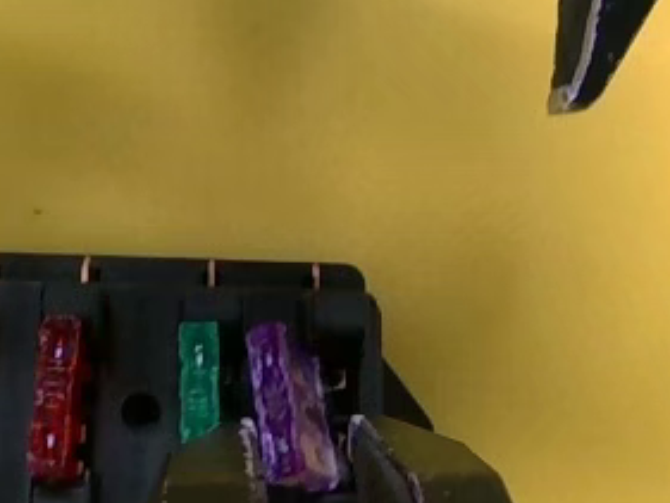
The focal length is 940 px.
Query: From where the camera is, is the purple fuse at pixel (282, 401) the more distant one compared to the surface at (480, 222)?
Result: nope
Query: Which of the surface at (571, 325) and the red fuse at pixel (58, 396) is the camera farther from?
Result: the surface at (571, 325)
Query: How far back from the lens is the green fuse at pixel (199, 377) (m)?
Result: around 0.122 m
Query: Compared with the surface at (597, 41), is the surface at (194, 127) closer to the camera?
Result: nope
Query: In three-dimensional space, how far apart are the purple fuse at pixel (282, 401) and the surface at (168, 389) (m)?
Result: around 0.017 m
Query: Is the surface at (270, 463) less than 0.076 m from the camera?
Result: nope
